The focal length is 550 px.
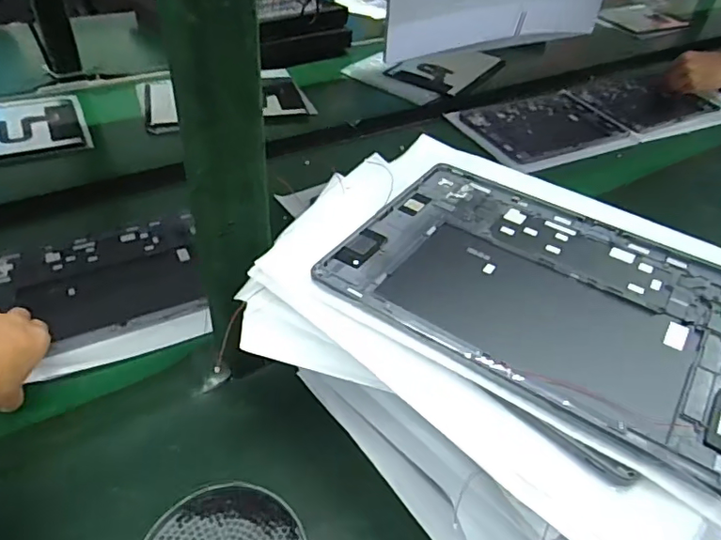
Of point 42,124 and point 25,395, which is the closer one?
point 25,395

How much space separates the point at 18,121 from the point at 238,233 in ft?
2.09

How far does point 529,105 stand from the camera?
1.00 m

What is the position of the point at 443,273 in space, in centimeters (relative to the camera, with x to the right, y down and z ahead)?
(5.5, 0.2, 35.7)

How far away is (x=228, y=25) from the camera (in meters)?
0.31

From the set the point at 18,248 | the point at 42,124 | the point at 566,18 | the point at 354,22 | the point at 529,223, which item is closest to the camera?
the point at 529,223

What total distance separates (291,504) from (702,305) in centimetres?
32.5

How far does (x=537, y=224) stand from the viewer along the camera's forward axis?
39.4cm

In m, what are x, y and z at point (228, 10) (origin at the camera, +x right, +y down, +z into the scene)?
(-0.072, -0.143, 0.302)

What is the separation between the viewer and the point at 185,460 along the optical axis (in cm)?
44.4

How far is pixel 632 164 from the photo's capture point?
89.3 centimetres

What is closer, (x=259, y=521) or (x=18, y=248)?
(x=259, y=521)

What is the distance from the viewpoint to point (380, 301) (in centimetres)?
33.4

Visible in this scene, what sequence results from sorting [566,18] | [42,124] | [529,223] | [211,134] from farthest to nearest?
[566,18] > [42,124] > [529,223] > [211,134]

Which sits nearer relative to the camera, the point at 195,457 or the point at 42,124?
the point at 195,457

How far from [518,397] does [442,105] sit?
0.82 metres

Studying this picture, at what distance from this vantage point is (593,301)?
337 millimetres

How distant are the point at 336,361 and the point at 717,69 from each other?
1080 millimetres

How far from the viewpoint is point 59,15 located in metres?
0.88

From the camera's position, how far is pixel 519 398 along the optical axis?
285 mm

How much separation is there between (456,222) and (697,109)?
92.5cm

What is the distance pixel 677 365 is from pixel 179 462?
367 mm

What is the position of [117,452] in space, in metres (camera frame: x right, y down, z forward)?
(-0.191, 0.144, 0.441)
